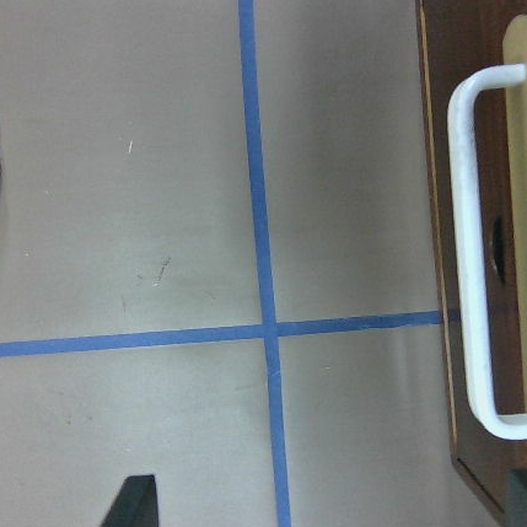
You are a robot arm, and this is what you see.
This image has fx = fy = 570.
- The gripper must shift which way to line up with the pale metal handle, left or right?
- Right.
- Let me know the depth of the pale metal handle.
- 25.5 centimeters.
